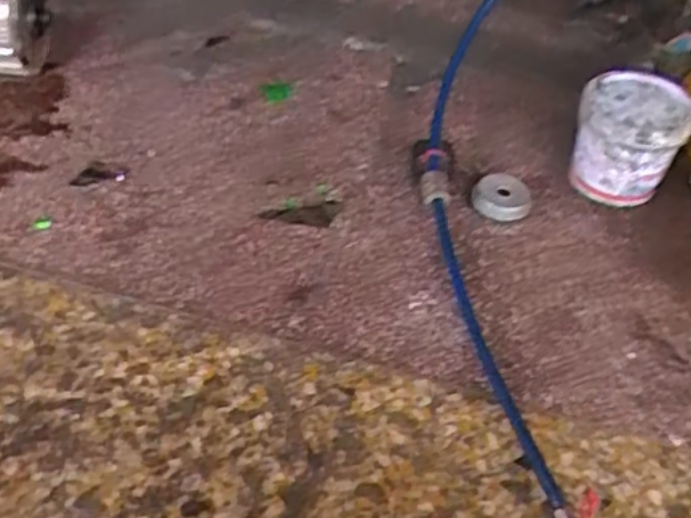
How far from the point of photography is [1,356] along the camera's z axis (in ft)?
2.376

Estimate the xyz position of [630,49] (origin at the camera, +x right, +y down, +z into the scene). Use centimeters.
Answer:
(42.6, -31.3, 117.5)

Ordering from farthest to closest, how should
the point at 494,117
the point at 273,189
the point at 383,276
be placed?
the point at 494,117
the point at 273,189
the point at 383,276

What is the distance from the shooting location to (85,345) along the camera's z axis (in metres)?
0.731

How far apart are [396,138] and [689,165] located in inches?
14.16

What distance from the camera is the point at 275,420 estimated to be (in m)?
0.688

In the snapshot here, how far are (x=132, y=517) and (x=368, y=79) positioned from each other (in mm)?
701

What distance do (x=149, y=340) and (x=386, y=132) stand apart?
1.405 feet

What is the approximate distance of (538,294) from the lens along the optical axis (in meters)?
0.822

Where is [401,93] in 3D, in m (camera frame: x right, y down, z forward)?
(0.079, -0.232, 1.111)

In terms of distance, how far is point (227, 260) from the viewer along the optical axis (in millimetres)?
821

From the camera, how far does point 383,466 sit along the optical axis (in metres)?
0.663

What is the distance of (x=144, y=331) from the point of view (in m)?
0.750

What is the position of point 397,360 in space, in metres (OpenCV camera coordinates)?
(0.049, 0.096, 0.745)

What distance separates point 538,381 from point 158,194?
18.01 inches

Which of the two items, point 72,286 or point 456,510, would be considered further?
point 72,286

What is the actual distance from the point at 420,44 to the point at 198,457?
0.730 metres

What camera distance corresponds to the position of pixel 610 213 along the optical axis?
938mm

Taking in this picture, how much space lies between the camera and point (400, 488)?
65.0 centimetres

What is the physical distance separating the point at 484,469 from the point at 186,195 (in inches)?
17.54

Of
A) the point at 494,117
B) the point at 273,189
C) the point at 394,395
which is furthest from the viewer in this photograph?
the point at 494,117

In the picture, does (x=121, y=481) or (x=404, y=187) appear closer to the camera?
(x=121, y=481)

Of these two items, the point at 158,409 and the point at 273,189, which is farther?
the point at 273,189
